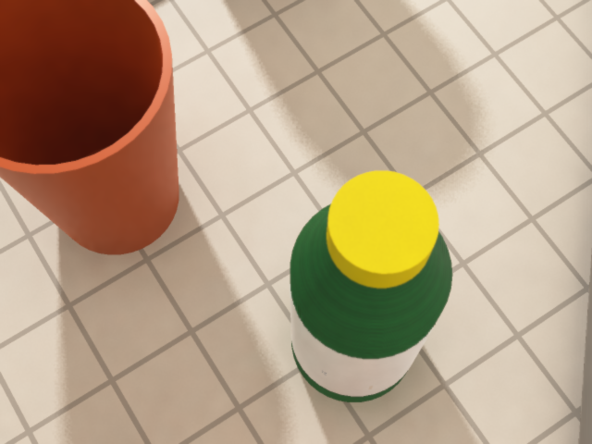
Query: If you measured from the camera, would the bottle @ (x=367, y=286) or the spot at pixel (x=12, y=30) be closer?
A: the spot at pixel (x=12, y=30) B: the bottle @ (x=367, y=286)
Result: B
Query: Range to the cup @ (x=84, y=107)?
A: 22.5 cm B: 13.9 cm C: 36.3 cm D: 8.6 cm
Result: C
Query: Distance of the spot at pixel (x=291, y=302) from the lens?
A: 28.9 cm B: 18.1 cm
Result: A
